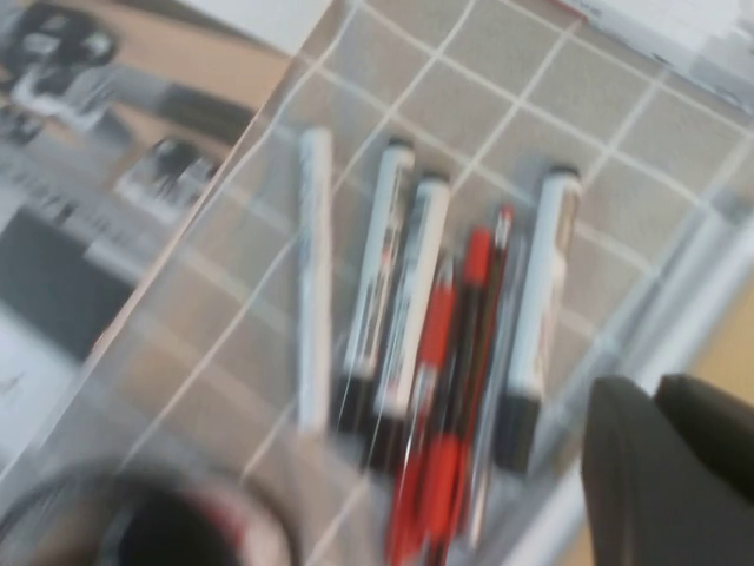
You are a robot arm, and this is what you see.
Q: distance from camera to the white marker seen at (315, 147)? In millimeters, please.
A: I'd estimate 334 mm.
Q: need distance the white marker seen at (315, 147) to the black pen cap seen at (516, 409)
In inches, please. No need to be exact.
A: Around 6 in, point to point.
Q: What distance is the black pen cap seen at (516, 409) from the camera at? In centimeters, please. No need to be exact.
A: The black pen cap seen at (516, 409) sits about 30 cm away.
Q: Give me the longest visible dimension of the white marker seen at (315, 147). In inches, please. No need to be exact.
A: I'd say 6 in.
